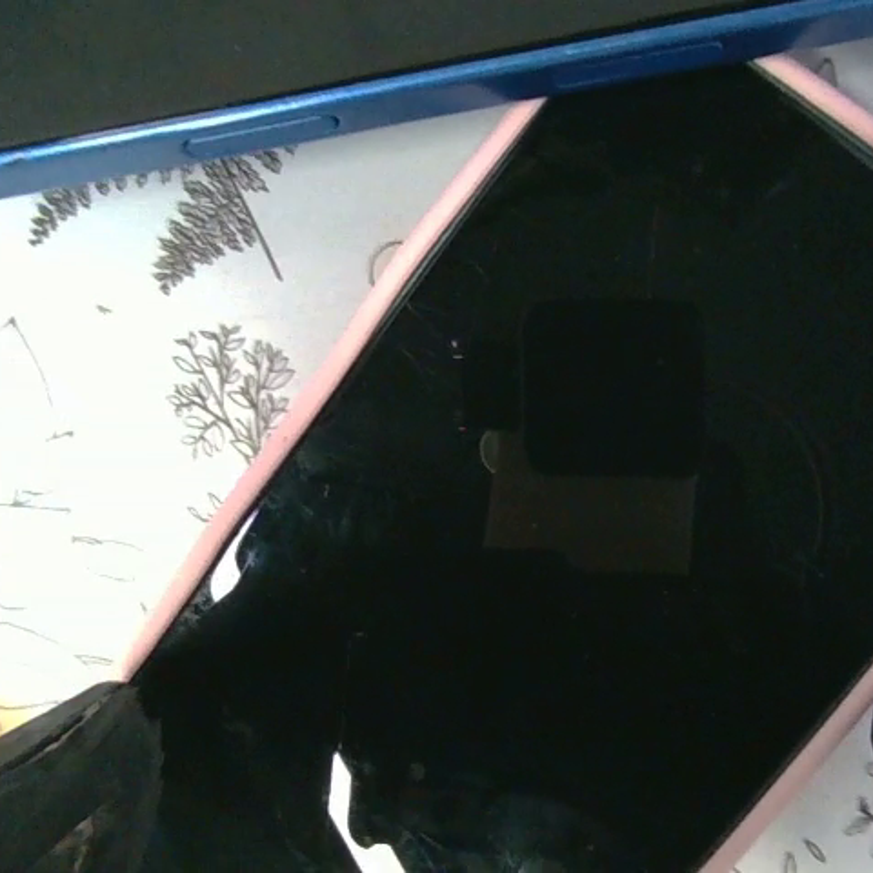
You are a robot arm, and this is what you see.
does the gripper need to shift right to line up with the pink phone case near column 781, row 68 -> yes
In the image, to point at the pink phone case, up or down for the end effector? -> up
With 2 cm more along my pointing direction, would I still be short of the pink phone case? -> yes
